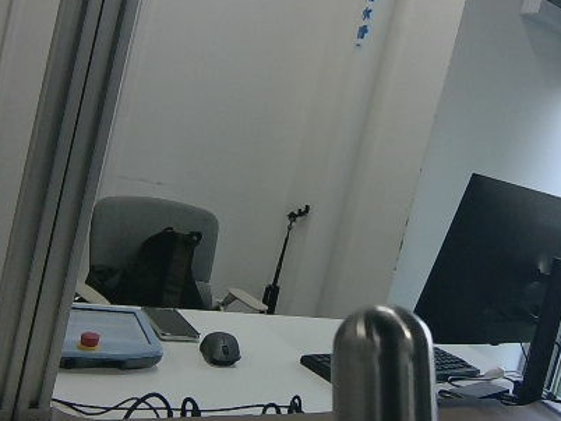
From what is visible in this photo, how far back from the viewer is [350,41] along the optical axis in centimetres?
282.6

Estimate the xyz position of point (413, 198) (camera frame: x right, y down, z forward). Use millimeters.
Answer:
(511, -45, 2456)

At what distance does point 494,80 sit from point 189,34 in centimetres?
123.6

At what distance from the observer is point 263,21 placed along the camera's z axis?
2.77 meters

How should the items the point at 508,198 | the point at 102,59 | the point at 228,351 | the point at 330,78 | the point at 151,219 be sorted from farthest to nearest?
the point at 330,78
the point at 151,219
the point at 228,351
the point at 508,198
the point at 102,59

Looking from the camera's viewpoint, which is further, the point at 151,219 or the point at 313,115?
the point at 313,115

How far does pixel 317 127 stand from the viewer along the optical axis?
9.667ft

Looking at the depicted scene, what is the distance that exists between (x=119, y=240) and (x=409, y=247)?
109.2 cm

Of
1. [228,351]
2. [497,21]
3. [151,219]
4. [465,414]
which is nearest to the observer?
[465,414]

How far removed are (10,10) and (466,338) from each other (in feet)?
6.41

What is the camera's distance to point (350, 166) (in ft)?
9.09

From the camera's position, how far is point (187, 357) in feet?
3.97

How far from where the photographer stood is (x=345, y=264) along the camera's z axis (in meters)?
2.74

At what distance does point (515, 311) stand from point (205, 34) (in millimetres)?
1855

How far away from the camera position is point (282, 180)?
2996 millimetres

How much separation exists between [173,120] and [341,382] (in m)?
2.62

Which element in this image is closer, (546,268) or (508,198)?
(508,198)

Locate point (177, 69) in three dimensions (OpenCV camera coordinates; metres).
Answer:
(-0.408, -0.569, 2.651)

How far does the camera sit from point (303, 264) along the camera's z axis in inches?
112.16

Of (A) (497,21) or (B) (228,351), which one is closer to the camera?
(B) (228,351)

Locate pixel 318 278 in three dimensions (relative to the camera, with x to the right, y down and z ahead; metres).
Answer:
(0.170, 0.298, 2.851)

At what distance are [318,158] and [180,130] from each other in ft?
2.03

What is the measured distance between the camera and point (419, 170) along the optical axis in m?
2.45
